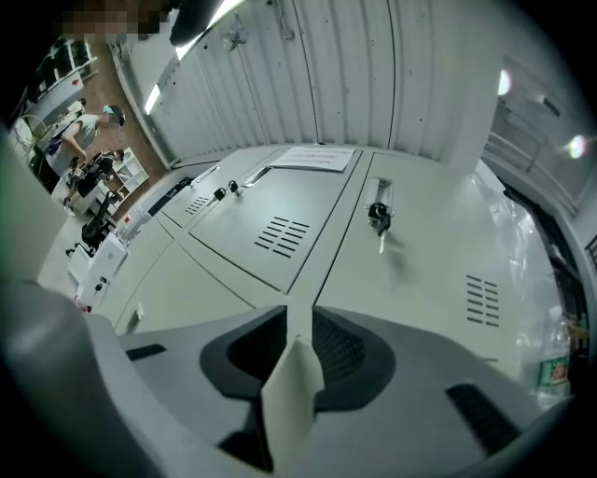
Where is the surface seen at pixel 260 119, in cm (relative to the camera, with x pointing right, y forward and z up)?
(-44.9, 136.3, 139.6)

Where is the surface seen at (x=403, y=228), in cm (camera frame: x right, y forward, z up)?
(13.7, 15.8, 1.1)

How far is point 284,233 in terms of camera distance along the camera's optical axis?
0.614 feet

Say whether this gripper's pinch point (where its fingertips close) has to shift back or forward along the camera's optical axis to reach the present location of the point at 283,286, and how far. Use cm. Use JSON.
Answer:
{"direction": "forward", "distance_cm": 3.8}

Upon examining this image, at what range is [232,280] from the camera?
0.507 ft

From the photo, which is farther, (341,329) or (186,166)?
(186,166)

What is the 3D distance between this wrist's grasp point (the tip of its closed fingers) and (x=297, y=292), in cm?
3.2

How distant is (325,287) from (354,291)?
0.029 meters

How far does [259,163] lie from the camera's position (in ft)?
1.213

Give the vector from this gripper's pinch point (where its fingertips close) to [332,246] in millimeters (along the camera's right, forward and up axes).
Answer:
(48, 60, 42)

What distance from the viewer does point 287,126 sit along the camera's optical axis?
132.2cm

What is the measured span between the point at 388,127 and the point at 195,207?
1.459m

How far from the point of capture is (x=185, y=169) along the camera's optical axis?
108.06 inches

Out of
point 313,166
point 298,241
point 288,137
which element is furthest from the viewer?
point 288,137

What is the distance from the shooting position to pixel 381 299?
117mm

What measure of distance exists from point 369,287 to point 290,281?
0.269ft

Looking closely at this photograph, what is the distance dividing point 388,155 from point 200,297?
466mm

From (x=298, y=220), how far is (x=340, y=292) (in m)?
0.111

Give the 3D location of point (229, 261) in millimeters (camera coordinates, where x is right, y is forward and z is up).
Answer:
(-93, 175, -34)

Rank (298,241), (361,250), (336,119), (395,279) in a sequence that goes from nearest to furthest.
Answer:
(395,279) → (361,250) → (298,241) → (336,119)

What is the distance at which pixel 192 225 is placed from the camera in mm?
242

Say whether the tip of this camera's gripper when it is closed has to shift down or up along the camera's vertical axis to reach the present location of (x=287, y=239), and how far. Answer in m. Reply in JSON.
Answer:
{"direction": "up", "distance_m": 0.049}

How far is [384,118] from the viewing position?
84.9 centimetres

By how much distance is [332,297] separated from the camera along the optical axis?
129mm

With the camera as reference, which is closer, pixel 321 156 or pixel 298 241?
pixel 298 241

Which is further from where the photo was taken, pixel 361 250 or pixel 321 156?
pixel 321 156

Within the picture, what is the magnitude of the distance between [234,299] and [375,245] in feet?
0.560
